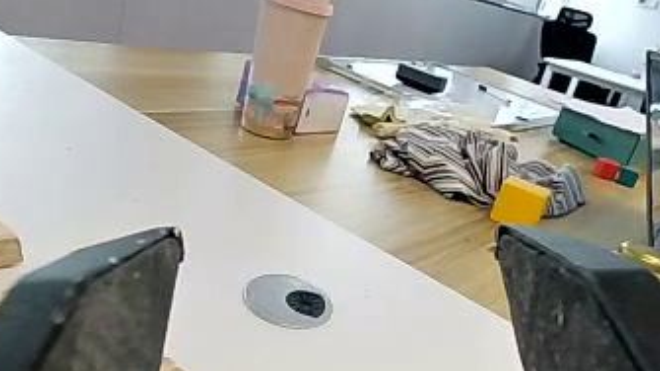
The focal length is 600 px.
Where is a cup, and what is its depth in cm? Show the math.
Location: (298, 8)
Endpoints: (254, 49), (311, 65)
Apparent span = sqrt((311 - 254)^2 + (65 - 49)^2) = 59 px
Real span ≈ 7.0 cm
Distance = focal length * real span / apparent span = 600 * 7.0 / 59 = 71.2 cm
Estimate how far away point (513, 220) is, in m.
0.659
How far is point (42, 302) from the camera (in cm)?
6.8
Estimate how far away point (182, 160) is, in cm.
58.0
